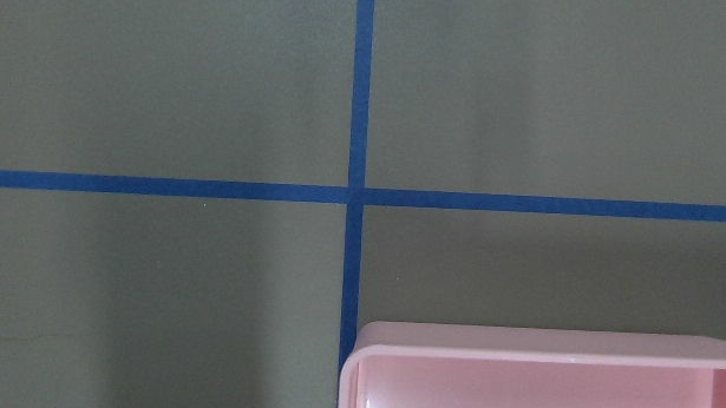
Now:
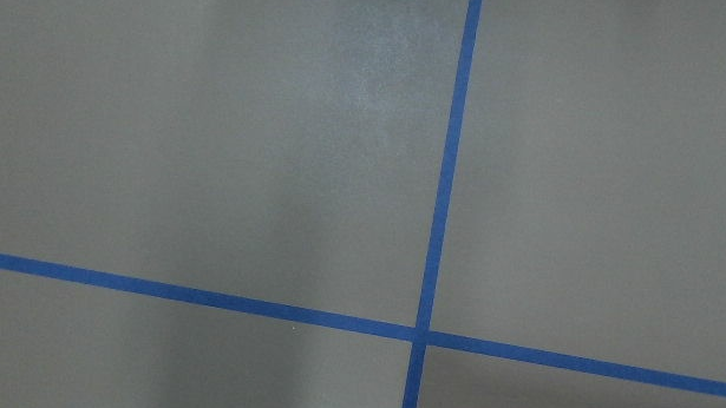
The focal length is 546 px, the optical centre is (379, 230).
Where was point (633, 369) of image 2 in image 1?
[608, 203]
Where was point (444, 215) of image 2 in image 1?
[367, 46]
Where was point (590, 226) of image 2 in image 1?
[549, 38]
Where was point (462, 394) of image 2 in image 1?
[410, 255]
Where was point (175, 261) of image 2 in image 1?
[53, 144]
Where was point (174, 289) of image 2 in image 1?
[58, 177]
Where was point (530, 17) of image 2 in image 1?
out of view
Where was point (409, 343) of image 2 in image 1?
[343, 205]
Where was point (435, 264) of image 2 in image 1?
[362, 109]
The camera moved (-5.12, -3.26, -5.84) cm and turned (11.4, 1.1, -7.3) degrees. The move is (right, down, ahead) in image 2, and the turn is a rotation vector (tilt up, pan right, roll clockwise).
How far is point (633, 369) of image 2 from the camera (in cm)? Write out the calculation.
Match in image 1: (608, 203)
Lens distortion: small
Without the rotation = (608, 203) rotated by (-11.4, -1.1, 7.3) degrees = (594, 341)
Parallax in x = 594 - 633 = -39 px
Pixels from centre = 594 - 379 = 215 px
Depth = (focal length * move right - pixels from centre * move ahead) / parallax = (546 * (-5.12) - 215 * (-5.84)) / (-39) = (-2795.52 - (-1255.6)) / (-39) = -1539.92 / (-39) = 39.5 cm
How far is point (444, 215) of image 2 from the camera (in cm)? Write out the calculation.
Match in image 1: (367, 46)
Lens distortion: small
Without the rotation = (367, 46) rotated by (-11.4, -1.1, 7.3) degrees = (373, 160)
Parallax in x = 373 - 444 = -71 px
Pixels from centre = 373 - 379 = -6 px
Depth = (focal length * move right - pixels from centre * move ahead) / parallax = (546 * (-5.12) - (-6) * (-5.84)) / (-71) = (-2795.52 - 35.04) / (-71) = -2830.56 / (-71) = 39.9 cm
